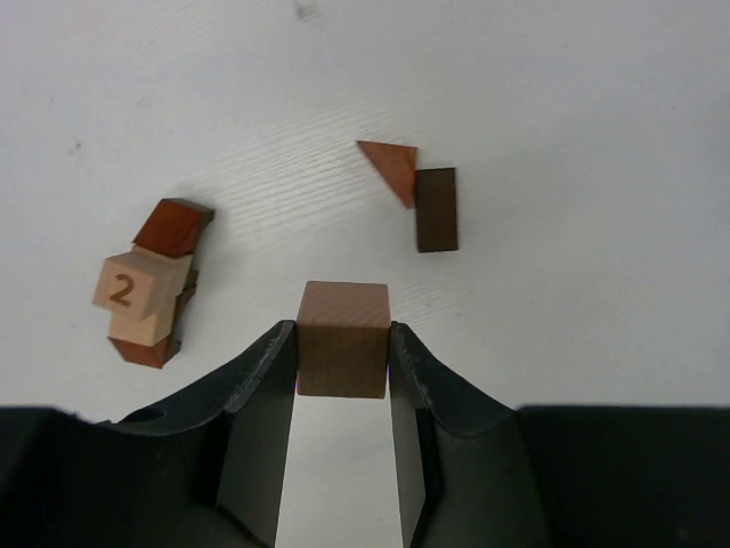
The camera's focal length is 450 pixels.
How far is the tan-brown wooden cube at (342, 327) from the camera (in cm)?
15.4
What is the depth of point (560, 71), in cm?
31.4
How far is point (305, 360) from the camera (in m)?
0.143
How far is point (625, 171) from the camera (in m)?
0.327
